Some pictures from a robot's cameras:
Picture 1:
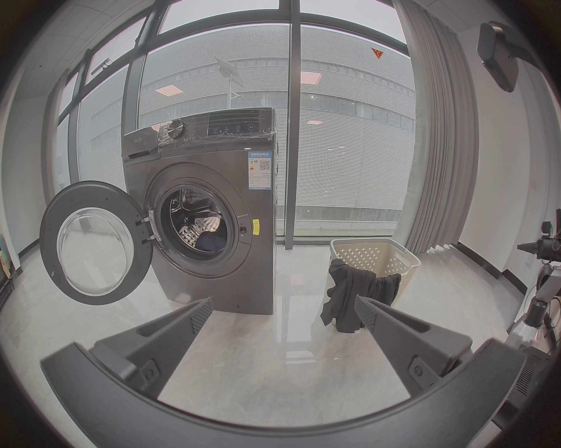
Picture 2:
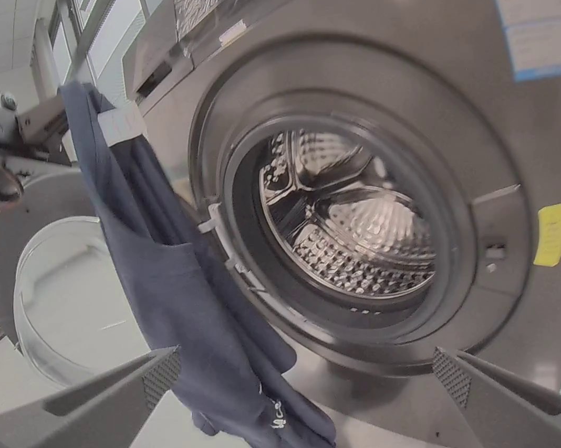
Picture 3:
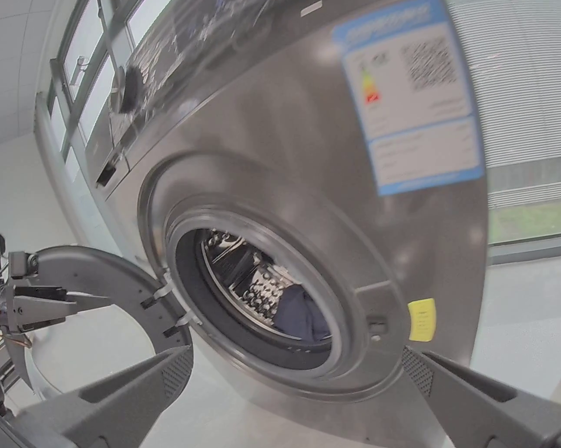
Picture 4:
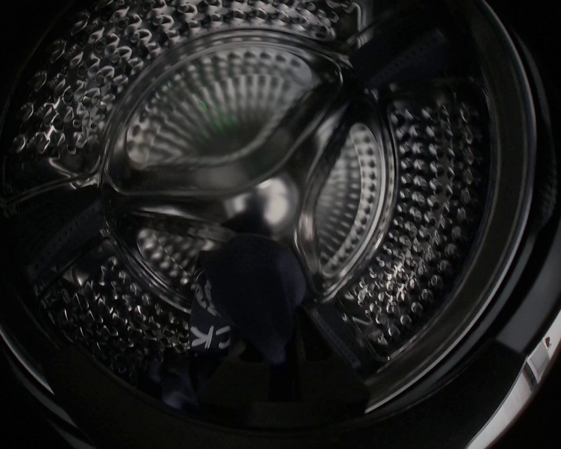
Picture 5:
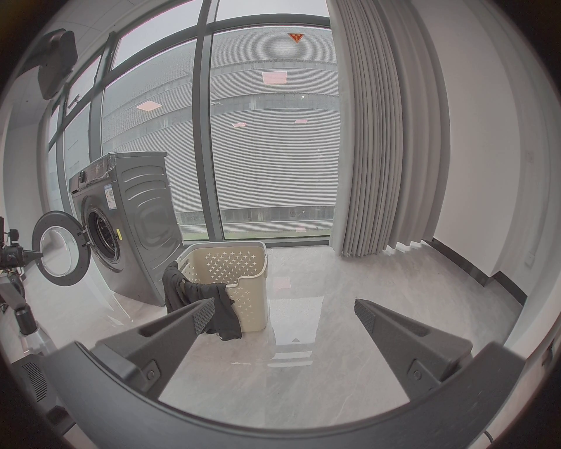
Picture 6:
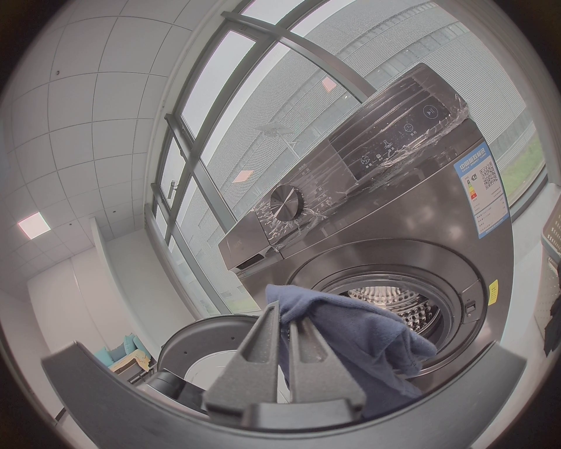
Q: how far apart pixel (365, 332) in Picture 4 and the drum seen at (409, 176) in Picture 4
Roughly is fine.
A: roughly 29 cm
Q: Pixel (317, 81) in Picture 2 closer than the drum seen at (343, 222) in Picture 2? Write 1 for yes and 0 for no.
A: 1
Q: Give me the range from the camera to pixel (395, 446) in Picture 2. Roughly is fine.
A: Roughly 42 cm.
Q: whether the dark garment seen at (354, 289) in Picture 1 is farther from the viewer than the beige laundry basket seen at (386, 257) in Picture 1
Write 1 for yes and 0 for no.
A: 0
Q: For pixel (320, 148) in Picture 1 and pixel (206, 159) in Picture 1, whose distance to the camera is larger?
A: Pixel (320, 148) in Picture 1 is farther.
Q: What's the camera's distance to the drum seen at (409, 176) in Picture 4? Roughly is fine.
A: The depth is 21 cm.
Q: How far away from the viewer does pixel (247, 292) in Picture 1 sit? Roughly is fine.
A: The depth is 60 cm.
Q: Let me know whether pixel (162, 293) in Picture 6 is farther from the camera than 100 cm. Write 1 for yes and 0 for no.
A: 1
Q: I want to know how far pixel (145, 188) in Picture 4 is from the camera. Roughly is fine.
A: Pixel (145, 188) in Picture 4 sits about 16 cm away.
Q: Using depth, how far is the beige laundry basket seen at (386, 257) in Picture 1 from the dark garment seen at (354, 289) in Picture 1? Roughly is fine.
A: I get 42 cm.
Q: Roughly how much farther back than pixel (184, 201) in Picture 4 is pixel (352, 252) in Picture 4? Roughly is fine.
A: The gap is 12 cm.
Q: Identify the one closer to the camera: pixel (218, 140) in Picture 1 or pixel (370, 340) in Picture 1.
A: It looks like pixel (218, 140) in Picture 1 is nearer.
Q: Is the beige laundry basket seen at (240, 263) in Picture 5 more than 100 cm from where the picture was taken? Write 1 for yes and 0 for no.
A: 0
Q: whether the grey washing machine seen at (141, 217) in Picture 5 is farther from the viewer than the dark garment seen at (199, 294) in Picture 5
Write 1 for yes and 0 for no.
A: 1
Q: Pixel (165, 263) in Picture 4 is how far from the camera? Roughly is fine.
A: 21 cm or so.
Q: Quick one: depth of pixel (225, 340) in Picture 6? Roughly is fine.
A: The camera is 29 cm from pixel (225, 340) in Picture 6.
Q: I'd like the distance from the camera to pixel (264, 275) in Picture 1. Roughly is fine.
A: About 56 cm from the camera.
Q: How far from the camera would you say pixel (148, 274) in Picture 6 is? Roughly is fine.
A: Somewhere near 271 cm.
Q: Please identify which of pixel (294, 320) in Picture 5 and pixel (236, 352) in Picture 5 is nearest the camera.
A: That's pixel (236, 352) in Picture 5.
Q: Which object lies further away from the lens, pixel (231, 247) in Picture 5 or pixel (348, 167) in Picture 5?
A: Pixel (348, 167) in Picture 5 is further.
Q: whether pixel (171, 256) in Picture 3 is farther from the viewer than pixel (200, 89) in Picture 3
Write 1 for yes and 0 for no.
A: 1
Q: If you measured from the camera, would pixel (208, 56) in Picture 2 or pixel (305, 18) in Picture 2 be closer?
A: Pixel (305, 18) in Picture 2, I think.
